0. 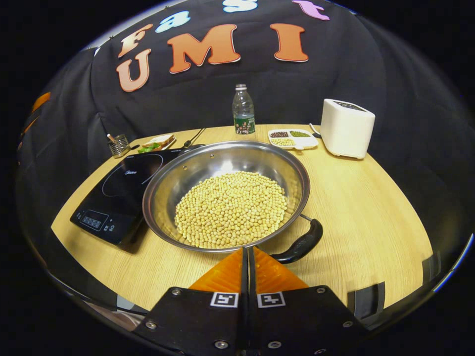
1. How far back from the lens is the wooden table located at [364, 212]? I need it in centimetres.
21.3
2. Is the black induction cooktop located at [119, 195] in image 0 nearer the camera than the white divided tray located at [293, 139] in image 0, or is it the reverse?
black induction cooktop
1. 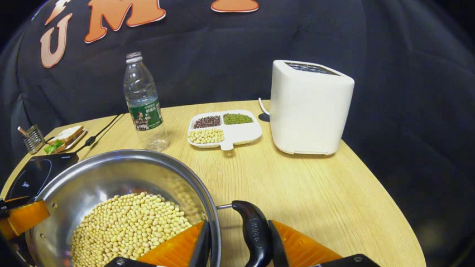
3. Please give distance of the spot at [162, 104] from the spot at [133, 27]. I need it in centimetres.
37.2
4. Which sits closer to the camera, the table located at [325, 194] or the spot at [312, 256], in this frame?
spot at [312, 256]
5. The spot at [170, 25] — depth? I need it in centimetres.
47.2
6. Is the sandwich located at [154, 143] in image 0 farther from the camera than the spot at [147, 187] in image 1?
yep
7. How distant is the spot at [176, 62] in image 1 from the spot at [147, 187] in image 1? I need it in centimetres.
50.7
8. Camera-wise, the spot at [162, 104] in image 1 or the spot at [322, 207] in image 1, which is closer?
spot at [322, 207] in image 1
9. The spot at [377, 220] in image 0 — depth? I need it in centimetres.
19.0
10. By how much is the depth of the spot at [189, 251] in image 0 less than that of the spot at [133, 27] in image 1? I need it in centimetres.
23.3
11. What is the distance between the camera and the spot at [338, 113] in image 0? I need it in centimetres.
30.6
